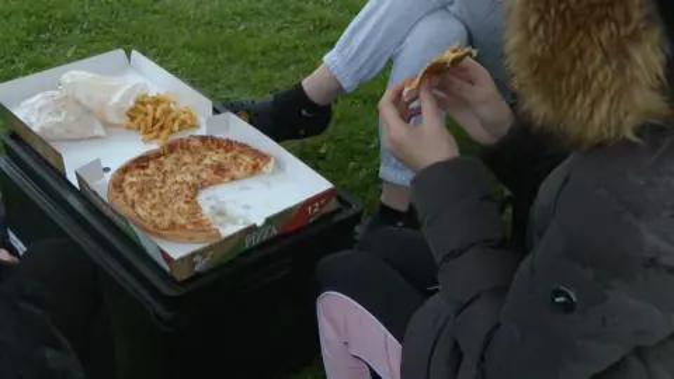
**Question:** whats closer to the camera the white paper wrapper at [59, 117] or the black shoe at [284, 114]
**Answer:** the white paper wrapper

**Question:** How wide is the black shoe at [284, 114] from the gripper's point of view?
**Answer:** That'd be about 11.2 cm.

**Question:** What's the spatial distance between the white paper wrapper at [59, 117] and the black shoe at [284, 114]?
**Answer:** I'd say 57.5 cm.

